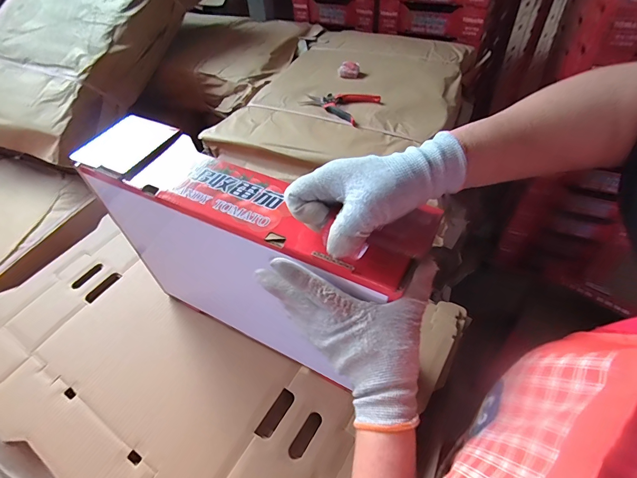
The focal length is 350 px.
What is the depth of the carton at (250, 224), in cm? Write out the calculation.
Edges: (85, 143), (396, 299)
Physical size across the line of sight ~ 44.9 cm
Size in the image = sqrt((396 - 85)**2 + (299 - 143)**2) = 348 px
Depth = focal length * physical size / size in the image = 350 * 44.9 / 348 = 45.2 cm
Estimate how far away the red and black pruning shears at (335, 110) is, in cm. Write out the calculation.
Edges: (306, 101), (379, 104)
Physical size across the line of sight ~ 17.2 cm
Size in the image = sqrt((379 - 306)**2 + (104 - 101)**2) = 73 px
Depth = focal length * physical size / size in the image = 350 * 17.2 / 73 = 82.5 cm
